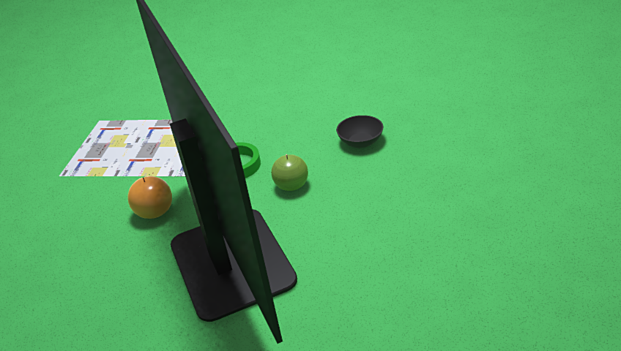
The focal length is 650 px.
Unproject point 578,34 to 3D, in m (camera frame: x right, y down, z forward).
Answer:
(0.654, -0.344, 1.576)

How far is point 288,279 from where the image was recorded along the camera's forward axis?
1.036 metres

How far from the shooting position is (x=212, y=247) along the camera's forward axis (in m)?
1.024

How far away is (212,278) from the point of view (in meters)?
1.058

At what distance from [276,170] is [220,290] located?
0.265 metres

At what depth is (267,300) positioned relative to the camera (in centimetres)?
80.0

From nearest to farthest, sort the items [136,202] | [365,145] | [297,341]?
[297,341] < [136,202] < [365,145]

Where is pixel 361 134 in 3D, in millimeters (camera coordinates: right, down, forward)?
(106, -84, 1342)

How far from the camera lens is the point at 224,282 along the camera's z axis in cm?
104.8

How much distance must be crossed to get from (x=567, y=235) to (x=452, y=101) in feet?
1.491

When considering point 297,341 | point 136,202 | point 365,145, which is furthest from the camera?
point 365,145

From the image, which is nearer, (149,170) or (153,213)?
(153,213)

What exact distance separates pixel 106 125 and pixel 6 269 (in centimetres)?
45.7

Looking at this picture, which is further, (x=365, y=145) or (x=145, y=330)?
(x=365, y=145)

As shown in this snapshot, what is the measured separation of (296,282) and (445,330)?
0.247 meters

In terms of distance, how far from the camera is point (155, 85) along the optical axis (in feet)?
5.343

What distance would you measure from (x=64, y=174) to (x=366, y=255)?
2.273ft

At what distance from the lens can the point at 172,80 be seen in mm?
951

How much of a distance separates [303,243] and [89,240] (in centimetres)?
40.0

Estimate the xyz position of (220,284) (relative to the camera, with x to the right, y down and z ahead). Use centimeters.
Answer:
(-14.5, 17.6, 104.6)

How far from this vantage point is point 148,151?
1.396 meters

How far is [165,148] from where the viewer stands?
4.583 feet
